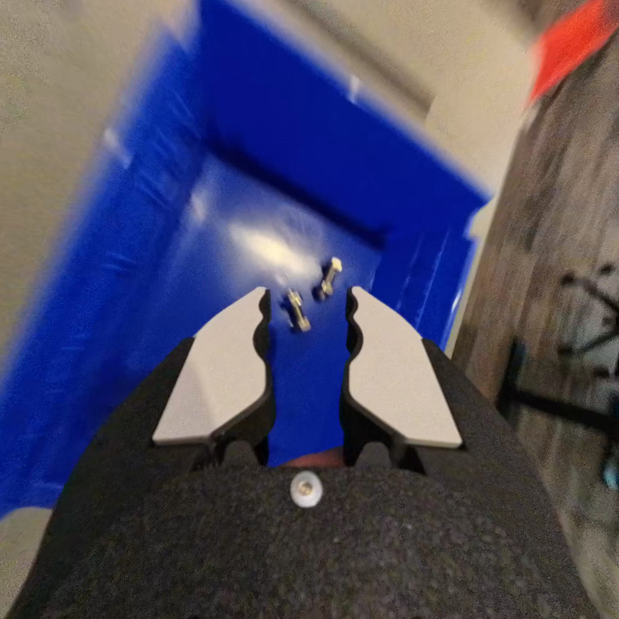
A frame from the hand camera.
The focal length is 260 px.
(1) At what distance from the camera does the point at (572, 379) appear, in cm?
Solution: It's 148.5 centimeters away.
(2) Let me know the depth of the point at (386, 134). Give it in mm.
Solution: That's 168 millimeters.
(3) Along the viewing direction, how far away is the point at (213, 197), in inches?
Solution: It's about 8.8 inches away.
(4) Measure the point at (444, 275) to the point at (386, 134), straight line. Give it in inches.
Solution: Estimated: 4.2 inches.
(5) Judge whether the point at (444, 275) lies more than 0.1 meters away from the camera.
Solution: Yes.
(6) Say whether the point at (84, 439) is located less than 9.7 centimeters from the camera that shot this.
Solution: No.
